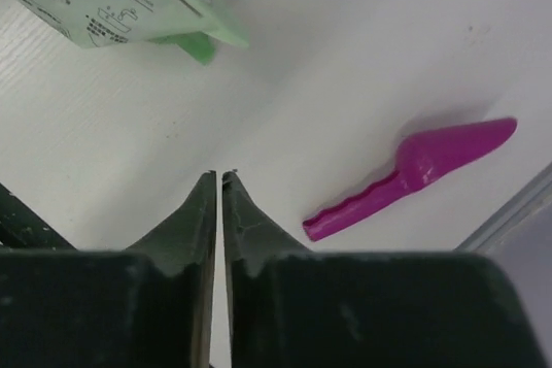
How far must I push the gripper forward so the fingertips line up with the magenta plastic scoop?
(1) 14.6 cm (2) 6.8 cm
1
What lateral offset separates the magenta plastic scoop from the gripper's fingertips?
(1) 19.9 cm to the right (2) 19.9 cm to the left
1
